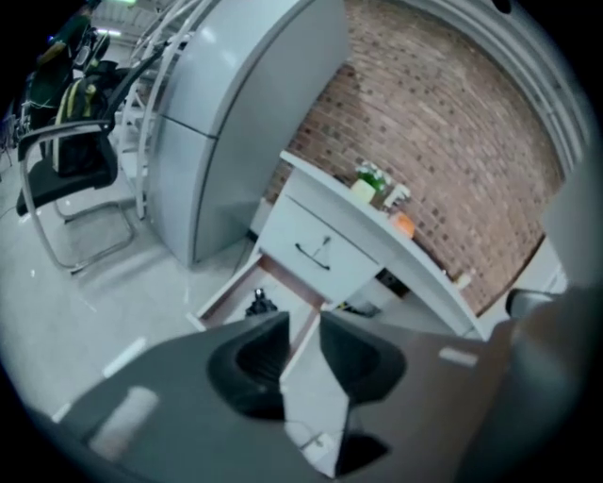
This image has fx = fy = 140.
The estimated distance from the drawer seen at [226, 289] to the umbrella seen at [260, 305] is 118 millimeters.
In terms of distance to the camera, between the point at [210, 200] and the drawer seen at [226, 289] the larger belongs to the point at [210, 200].
The distance from the camera to the point at [180, 241] minus the distance to the umbrella seen at [260, 305] comes out to 136 millimeters.
The real-world distance between the point at [346, 234] and the point at [210, 200] is approximately 545 millimeters.
